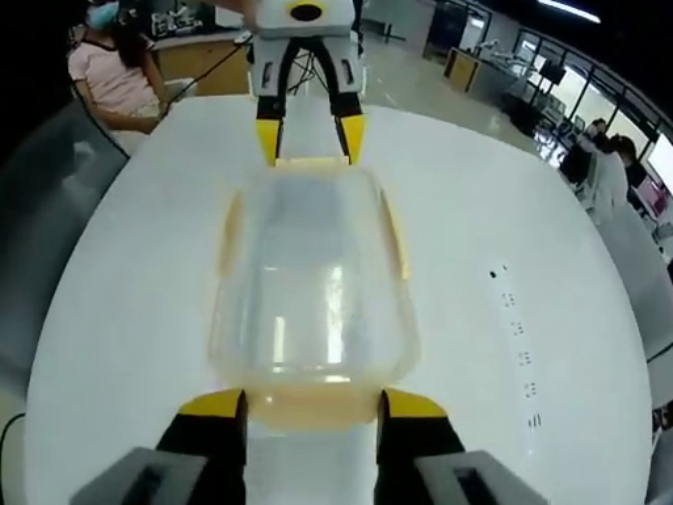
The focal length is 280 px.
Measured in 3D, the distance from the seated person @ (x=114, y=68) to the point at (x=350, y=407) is 119.2 centimeters.
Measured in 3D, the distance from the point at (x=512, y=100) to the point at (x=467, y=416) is 534.1 centimeters.
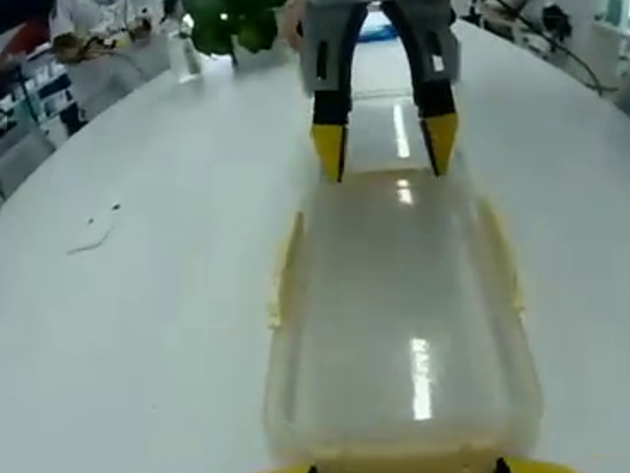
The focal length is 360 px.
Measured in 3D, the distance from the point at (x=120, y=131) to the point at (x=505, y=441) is 75.4 centimeters.
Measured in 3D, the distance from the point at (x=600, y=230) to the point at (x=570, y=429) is 13.9 centimeters.
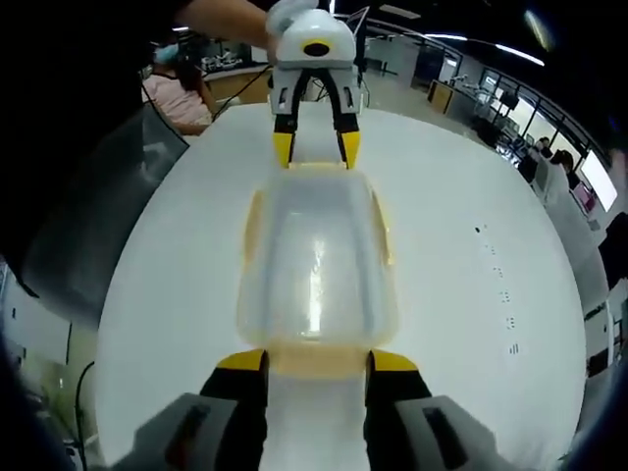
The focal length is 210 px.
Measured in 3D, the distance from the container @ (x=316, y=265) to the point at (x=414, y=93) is 626.0 centimeters.
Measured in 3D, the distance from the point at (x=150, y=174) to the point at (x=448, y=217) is 54.7 centimeters.
